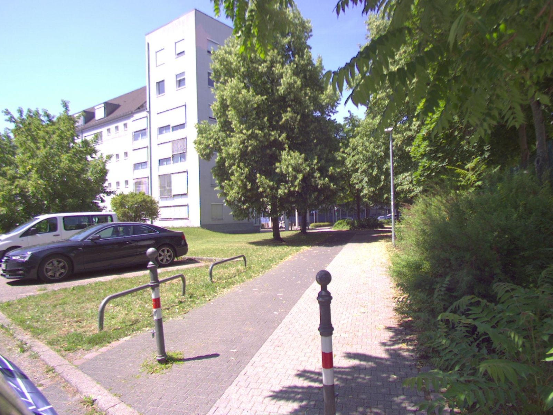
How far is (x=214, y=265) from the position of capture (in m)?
10.3

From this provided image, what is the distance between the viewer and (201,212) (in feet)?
104

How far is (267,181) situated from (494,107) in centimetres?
1358

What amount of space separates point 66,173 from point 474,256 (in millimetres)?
22212

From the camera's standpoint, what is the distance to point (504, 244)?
3335 mm

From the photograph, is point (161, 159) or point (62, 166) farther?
point (161, 159)

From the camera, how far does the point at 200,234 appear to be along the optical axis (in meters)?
27.2

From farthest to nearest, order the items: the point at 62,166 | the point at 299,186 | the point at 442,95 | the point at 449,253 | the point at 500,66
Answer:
1. the point at 62,166
2. the point at 299,186
3. the point at 449,253
4. the point at 442,95
5. the point at 500,66

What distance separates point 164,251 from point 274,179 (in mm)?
7007

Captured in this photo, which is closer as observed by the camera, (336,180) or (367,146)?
(367,146)

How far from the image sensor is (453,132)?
1129 cm

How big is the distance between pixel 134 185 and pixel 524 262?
3871cm

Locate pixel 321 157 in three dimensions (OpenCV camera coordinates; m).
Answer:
(2.26, -2.47, 17.27)

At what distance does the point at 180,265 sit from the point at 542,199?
9.19 m

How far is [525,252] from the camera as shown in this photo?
356cm

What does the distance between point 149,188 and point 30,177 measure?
46.3 feet

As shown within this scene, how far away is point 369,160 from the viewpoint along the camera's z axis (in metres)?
15.9

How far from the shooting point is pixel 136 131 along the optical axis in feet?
121

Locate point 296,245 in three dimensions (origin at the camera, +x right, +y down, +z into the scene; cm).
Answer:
(101, 184, 1736)

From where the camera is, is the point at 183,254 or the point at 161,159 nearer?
the point at 183,254

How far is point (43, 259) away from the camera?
822 cm

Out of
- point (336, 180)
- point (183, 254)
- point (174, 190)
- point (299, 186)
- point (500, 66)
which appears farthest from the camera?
point (174, 190)

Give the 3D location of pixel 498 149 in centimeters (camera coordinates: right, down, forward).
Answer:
(790, -200, 1198)
